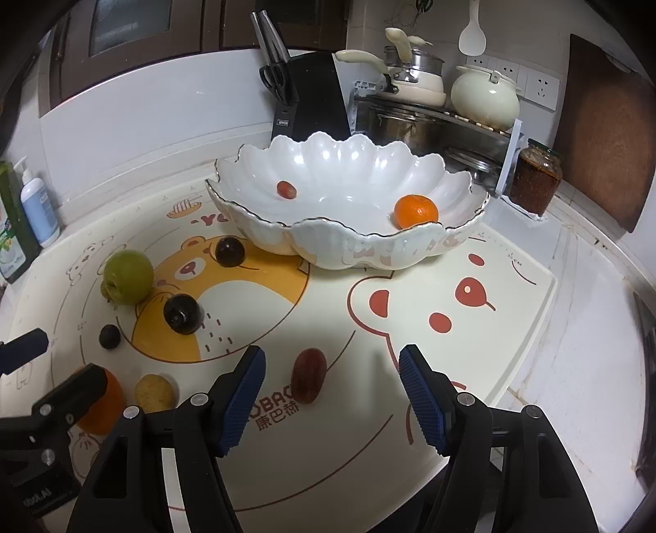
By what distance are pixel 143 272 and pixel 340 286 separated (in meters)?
0.166

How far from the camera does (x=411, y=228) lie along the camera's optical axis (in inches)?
5.51

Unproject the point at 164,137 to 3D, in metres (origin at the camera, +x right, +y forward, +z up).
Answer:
(-0.335, 0.361, 0.290)

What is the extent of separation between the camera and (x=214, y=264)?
0.715 ft

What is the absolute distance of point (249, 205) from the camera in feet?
0.849

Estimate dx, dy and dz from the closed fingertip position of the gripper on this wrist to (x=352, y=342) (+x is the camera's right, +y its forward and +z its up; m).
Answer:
(0.013, 0.039, -0.005)

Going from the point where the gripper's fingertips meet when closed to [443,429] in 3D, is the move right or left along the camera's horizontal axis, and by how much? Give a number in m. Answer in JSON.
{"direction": "right", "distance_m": 0.034}

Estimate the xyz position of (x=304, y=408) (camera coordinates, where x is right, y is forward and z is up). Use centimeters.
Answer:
(-1.6, 13.3, -7.3)

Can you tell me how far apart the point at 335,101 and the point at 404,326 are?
479 millimetres

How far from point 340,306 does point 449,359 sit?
0.091m

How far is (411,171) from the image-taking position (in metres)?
0.317

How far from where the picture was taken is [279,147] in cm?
31.2

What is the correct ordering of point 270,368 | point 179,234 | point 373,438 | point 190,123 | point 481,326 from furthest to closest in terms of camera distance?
1. point 190,123
2. point 179,234
3. point 481,326
4. point 270,368
5. point 373,438

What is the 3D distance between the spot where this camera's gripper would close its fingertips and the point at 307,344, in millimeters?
40

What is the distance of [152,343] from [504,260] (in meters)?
0.366

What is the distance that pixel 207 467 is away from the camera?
0.145 feet

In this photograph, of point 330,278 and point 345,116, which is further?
point 345,116

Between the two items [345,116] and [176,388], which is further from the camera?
[345,116]

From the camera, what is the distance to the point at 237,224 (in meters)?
0.172

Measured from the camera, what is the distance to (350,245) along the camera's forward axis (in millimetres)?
153

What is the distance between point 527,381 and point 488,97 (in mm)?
504

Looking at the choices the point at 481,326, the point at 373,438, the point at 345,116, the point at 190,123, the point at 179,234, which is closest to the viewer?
the point at 373,438

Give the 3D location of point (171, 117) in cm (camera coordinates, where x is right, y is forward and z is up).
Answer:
(-31.7, 34.4, 32.6)

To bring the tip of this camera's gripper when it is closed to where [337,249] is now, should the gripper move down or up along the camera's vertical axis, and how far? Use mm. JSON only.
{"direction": "up", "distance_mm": 57}

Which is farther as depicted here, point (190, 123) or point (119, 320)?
point (190, 123)

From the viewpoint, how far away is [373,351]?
16.4 cm

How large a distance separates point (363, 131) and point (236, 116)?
32.7 cm
